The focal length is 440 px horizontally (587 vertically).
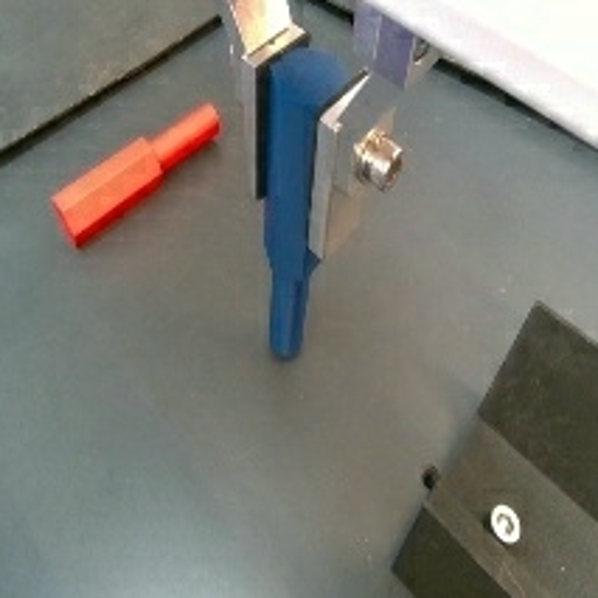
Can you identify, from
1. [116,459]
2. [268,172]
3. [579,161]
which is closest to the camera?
[268,172]

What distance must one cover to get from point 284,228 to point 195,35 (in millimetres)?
238

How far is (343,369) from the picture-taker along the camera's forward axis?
0.196 metres

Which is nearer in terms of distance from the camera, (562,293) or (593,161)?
(562,293)

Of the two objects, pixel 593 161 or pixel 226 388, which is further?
pixel 593 161

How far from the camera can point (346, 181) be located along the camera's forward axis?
0.124 m

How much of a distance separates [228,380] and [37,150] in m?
0.182

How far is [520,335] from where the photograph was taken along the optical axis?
170 millimetres

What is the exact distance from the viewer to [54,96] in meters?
0.272

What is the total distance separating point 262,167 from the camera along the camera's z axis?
0.150 meters

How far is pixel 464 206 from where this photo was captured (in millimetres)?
248

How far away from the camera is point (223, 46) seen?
0.330 m

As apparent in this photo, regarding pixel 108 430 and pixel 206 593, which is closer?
pixel 206 593

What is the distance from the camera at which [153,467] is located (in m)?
0.172

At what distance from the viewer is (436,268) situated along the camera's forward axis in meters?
0.226

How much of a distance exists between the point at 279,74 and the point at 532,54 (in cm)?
8.1

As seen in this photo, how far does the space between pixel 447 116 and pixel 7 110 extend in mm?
278

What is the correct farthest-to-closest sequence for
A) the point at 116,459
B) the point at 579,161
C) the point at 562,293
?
the point at 579,161 > the point at 562,293 > the point at 116,459

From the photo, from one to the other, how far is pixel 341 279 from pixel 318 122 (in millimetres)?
105

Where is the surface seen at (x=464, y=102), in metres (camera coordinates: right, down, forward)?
(0.110, -0.098, 0.297)

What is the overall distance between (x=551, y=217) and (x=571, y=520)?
13.2cm

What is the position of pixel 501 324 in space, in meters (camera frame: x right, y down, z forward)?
(0.094, 0.009, 0.210)

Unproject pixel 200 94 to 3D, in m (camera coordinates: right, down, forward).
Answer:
(-0.068, -0.107, 0.299)
